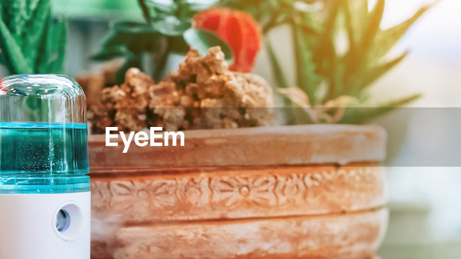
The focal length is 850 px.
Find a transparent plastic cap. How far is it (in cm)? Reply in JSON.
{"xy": [36, 136], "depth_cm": 34.4}
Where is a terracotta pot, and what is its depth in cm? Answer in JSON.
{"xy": [238, 200], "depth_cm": 36.5}
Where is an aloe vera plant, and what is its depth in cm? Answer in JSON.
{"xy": [336, 63], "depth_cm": 44.4}
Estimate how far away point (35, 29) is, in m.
0.398
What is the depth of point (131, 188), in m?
0.365
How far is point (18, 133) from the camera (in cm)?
34.4
